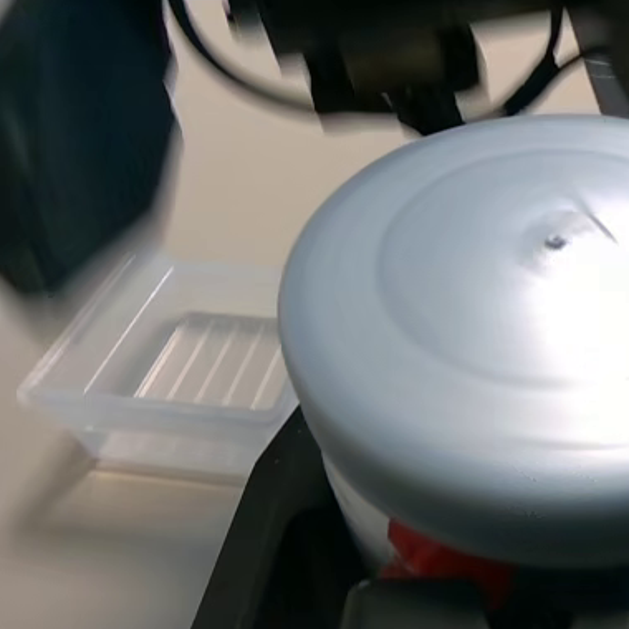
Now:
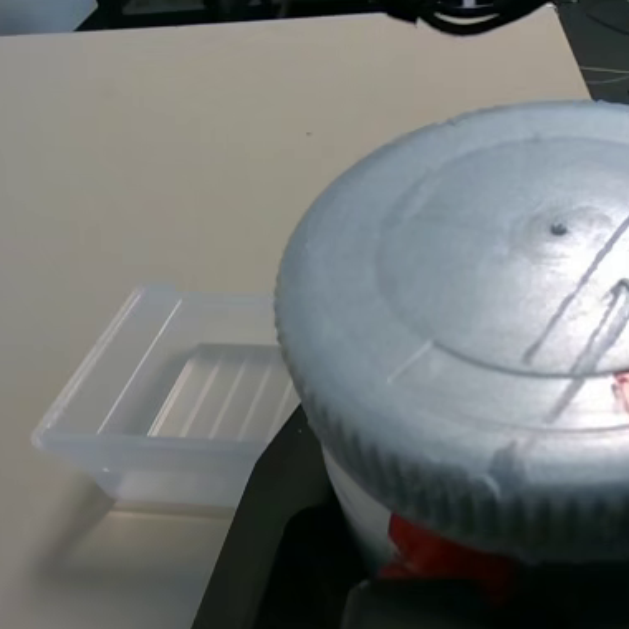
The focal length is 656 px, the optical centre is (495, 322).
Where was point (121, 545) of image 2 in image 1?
[102, 504]
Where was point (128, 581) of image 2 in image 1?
[107, 540]
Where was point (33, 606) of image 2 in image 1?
[12, 559]
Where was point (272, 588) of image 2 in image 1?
on the gripper
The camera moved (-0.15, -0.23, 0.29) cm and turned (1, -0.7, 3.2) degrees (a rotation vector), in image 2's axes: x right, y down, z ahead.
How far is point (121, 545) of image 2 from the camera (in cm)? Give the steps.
Match in image 1: (102, 504)
Lens distortion: small
Without the rotation = (102, 504) rotated by (-1, 0.7, -3.2) degrees = (122, 536)
Parallax in y = 536 - 545 = -9 px, too small to triangulate
Depth ≈ 23.6 cm
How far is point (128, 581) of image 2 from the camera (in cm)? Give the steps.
Match in image 1: (107, 540)
Lens distortion: small
Without the rotation = (107, 540) rotated by (-1, 0.7, -3.2) degrees = (128, 572)
Parallax in y = 572 - 581 = -9 px, too small to triangulate
Depth ≈ 22.7 cm
